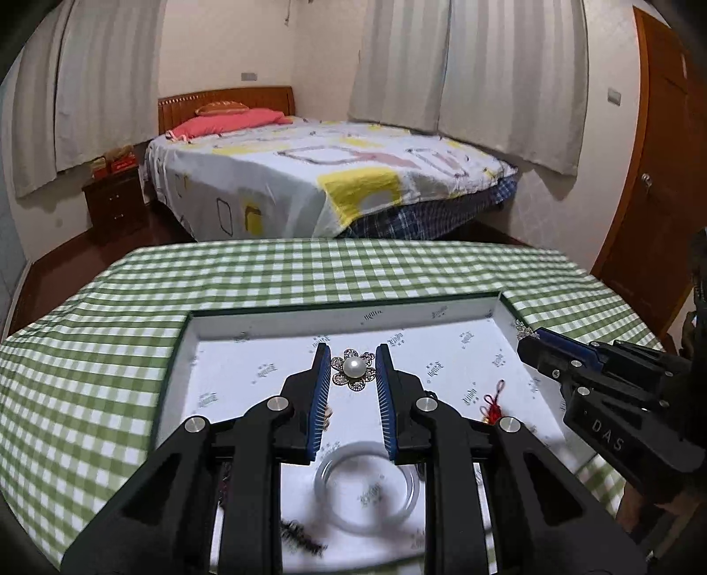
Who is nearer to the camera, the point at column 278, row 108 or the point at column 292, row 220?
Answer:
The point at column 292, row 220 is closest.
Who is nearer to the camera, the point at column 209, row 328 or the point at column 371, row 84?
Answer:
The point at column 209, row 328 is closest.
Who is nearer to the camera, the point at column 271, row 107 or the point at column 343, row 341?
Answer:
The point at column 343, row 341 is closest.
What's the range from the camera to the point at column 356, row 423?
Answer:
Around 19.0 cm.
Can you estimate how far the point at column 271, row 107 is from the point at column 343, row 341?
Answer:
273.3 cm or so.
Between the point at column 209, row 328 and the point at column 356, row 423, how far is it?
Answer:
That's roughly 16.3 cm.
